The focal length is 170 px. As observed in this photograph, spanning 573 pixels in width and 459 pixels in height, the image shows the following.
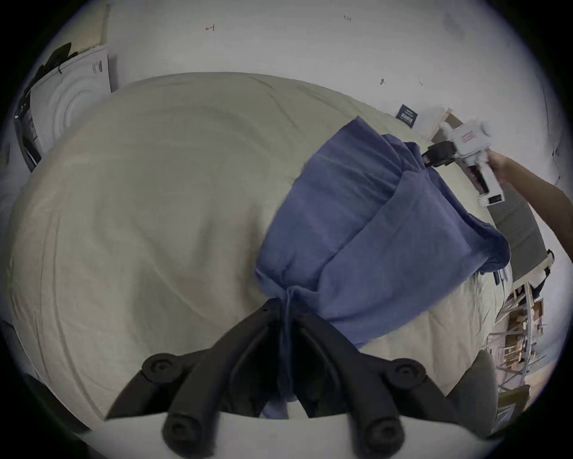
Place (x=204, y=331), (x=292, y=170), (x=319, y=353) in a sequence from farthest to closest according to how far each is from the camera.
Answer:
(x=292, y=170)
(x=204, y=331)
(x=319, y=353)

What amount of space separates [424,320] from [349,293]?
11.7 cm

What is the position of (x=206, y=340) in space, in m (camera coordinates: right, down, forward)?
(-0.053, 0.073, 0.088)

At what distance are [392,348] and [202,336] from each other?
0.526 feet

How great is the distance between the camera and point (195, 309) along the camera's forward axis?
97 mm

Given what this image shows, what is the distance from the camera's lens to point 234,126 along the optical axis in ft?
0.69

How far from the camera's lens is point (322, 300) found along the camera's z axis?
11.8 cm

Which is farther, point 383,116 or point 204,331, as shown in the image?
point 383,116

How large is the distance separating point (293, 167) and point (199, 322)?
7.06 inches

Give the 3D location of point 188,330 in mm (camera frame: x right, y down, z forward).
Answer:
(-66, 67, 88)

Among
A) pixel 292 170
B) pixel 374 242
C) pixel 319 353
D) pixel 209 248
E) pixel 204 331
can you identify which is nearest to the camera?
pixel 319 353

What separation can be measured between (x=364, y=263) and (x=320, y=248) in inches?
1.72

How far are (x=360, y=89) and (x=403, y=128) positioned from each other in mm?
365

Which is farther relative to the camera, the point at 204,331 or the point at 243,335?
the point at 204,331

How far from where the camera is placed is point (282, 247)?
13.8cm

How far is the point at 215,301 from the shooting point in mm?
103

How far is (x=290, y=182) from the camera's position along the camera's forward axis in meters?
0.18

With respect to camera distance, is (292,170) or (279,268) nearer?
(279,268)

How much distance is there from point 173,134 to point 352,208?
257mm

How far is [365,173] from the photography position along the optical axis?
208 millimetres

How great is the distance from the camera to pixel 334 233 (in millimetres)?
155

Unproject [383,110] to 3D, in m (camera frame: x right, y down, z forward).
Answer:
(0.626, -0.772, 0.797)

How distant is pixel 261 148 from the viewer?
0.20 meters
